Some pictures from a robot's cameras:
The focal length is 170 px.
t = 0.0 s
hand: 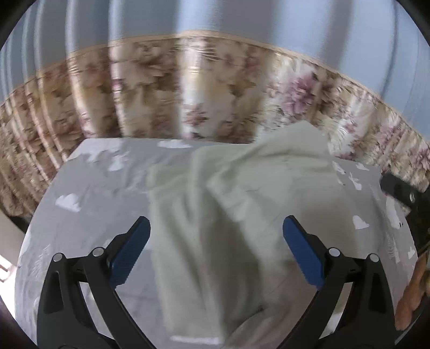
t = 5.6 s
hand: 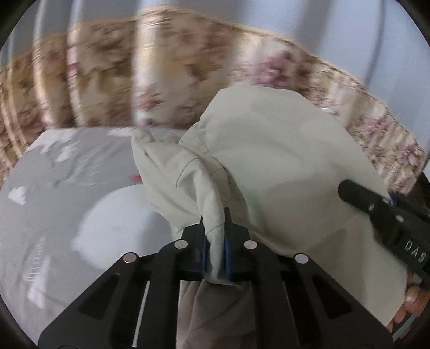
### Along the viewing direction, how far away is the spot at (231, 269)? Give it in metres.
0.063

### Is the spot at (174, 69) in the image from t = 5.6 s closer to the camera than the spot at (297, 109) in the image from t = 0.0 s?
yes

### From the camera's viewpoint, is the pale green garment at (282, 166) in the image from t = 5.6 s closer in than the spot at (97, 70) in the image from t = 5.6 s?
yes

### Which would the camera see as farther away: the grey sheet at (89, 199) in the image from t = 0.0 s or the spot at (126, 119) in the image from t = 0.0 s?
spot at (126, 119) in the image from t = 0.0 s

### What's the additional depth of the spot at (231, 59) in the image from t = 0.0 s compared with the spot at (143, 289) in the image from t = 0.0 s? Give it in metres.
0.130

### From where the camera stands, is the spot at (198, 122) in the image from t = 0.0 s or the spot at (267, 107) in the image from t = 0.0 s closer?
spot at (198, 122) in the image from t = 0.0 s

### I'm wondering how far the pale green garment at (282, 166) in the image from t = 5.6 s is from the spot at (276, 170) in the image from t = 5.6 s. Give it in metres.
0.006

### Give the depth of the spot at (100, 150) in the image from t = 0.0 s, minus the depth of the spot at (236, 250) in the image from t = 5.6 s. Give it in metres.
0.267

